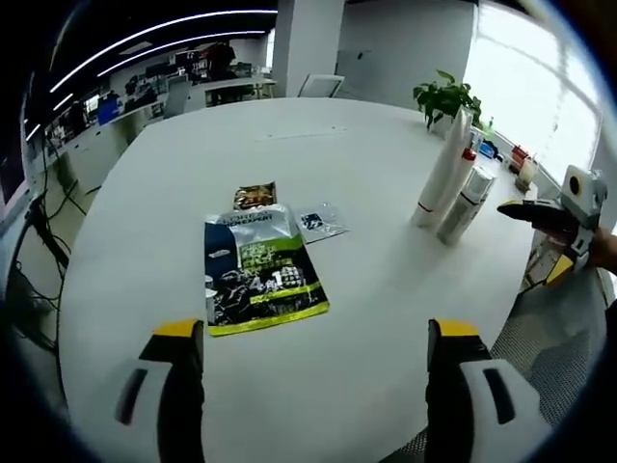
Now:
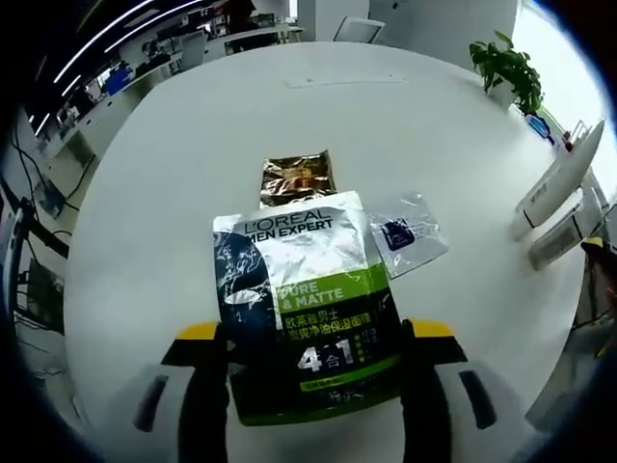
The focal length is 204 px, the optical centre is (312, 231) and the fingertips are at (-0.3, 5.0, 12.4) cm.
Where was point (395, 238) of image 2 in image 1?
[310, 223]
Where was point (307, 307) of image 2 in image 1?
[255, 255]
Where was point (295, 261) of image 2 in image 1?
[251, 234]
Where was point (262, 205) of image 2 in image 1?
[234, 209]
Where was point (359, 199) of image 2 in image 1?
[289, 206]
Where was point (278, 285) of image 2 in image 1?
[240, 245]
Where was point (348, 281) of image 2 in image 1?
[279, 242]
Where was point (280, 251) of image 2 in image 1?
[242, 230]
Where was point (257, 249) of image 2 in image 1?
[230, 230]
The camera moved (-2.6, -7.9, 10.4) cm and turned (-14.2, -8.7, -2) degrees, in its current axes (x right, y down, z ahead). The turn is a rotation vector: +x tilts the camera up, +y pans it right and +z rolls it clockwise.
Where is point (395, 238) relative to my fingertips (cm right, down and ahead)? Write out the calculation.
Match in image 1: (310, 223)
Lens distortion: small
With the camera's turn undone = (310, 223) rotated by (14.2, 8.7, 2) degrees = (343, 171)
Parallax in y = 171 - 238 = -67 px
Pixels from centre = 171 - 231 = -60 px
Depth = (focal length · move down - pixels from centre · move ahead) / parallax = (204 · (-7.9) - (-60) · 10.4) / (-67) = (-1611.6 - (-624)) / (-67) = -987.6 / (-67) = 14.7 cm
Right of the camera ≈ 6.3 cm
Down from the camera ≈ 0.6 cm
From the fingertips = (right, down, depth) - fingertips = (6.3, 0.6, 14.7) - (-0.3, 5.0, 12.4) = (6.6, -4.4, 2.3) cm
If I closed now, would that point be between the fingertips? no
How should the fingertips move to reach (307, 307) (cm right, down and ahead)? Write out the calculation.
Match in image 1: (255, 255)
Lens distortion: small
With the camera's turn undone = (255, 255) rotated by (14.2, 8.7, 2) degrees = (287, 203)
Parallax in y = 203 - 307 = -104 px
Pixels from centre = 203 - 231 = -28 px
Depth = (focal length · move down - pixels from centre · move ahead) / parallax = (204 · (-7.9) - (-28) · 10.4) / (-104) = (-1611.6 - (-291.2)) / (-104) = -1320.4 / (-104) = 12.7 cm
Right of the camera ≈ -0.4 cm
Down from the camera ≈ 5.0 cm
From the fingertips = (right, down, depth) - fingertips = (-0.4, 5.0, 12.7) - (-0.3, 5.0, 12.4) = (-0.1, 0.0, 0.3) cm
If I closed now, would that point be between the fingertips? yes
